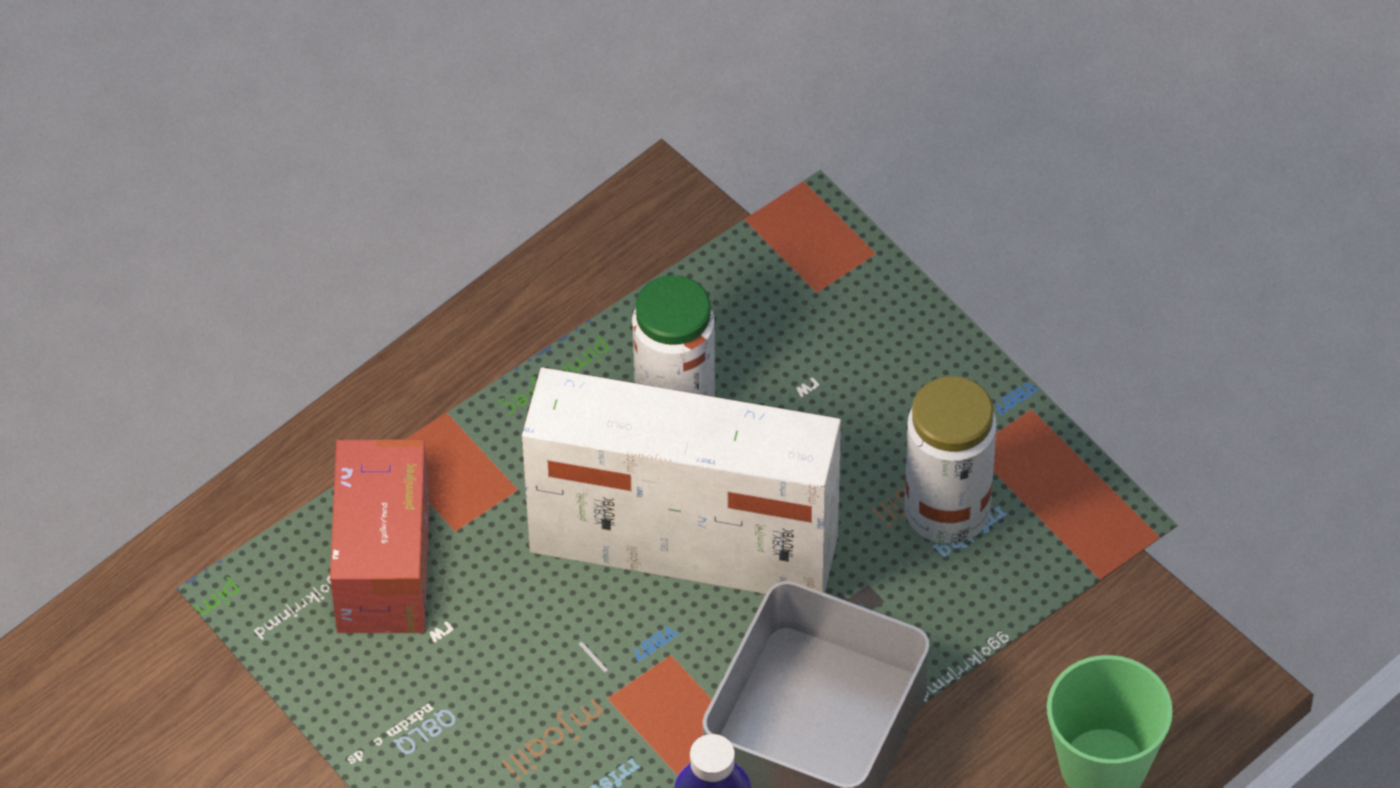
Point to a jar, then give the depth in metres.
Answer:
[674, 336], 3.900 metres

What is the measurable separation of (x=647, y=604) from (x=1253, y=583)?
110.0 cm

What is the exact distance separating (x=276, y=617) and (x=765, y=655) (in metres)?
0.364

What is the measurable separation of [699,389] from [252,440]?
109.1 centimetres

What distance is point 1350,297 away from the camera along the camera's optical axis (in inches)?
198.83

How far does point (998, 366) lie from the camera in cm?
403.6

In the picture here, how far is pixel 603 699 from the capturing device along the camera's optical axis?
3.874m

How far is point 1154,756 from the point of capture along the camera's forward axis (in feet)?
12.415

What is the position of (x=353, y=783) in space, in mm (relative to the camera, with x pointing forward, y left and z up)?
(3836, 252, -283)

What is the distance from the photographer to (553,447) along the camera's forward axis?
3.818m

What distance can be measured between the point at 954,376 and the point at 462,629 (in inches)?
16.15

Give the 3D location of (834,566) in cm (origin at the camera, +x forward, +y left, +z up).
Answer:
(393.7, -10.0, -12.9)

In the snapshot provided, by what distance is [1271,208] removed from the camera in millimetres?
5110

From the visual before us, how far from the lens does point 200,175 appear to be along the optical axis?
5.143 meters

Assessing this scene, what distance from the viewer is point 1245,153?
5147 millimetres

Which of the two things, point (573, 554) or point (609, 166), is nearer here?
point (573, 554)

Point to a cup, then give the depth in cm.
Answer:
[1108, 721], 384.6 cm

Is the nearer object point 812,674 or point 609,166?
point 812,674
